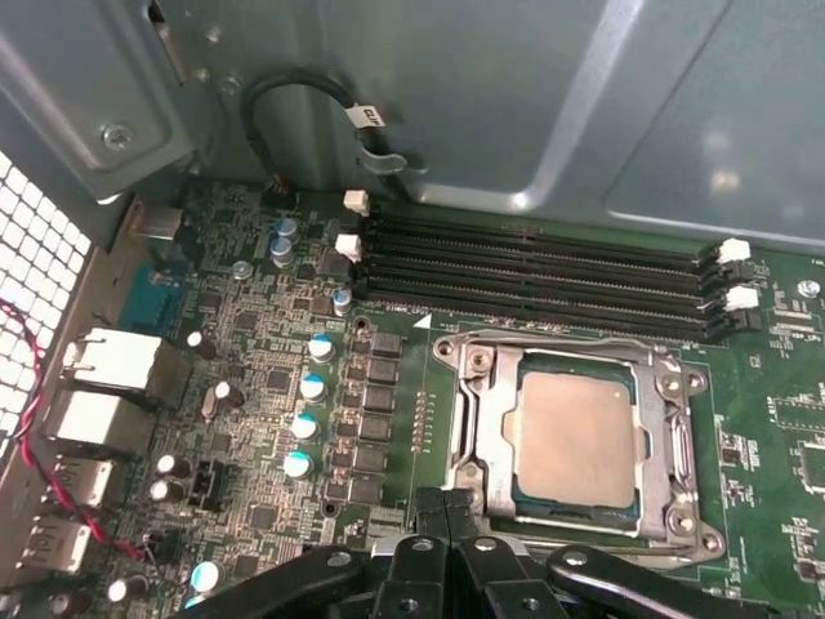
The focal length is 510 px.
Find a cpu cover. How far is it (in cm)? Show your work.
Location: (491, 426)
Endpoints: (451, 435), (693, 453)
Span in pixels = sqrt((693 - 451)^2 + (453 - 435)^2) = 243 px
True span ≈ 8.3 cm
Depth = focal length * true span / span in pixels = 510 * 8.3 / 243 = 17.4 cm
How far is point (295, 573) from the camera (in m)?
0.096
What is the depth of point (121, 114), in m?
0.137
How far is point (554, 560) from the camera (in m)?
0.104
